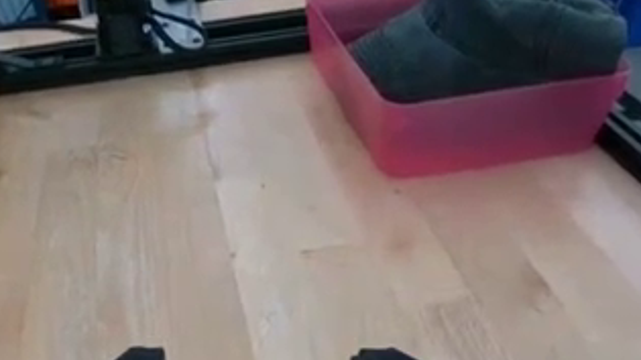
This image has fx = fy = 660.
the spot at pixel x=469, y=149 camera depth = 526 mm
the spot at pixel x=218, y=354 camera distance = 378 mm
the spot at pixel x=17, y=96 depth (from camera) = 650 mm
